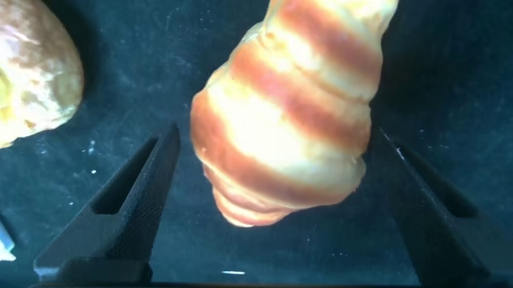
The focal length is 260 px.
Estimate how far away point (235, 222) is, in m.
0.137
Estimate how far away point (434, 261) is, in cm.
7.9
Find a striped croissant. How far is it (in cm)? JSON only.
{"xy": [288, 112], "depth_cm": 8.9}
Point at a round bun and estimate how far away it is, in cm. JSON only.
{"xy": [32, 72], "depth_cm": 9.9}
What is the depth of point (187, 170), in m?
0.160
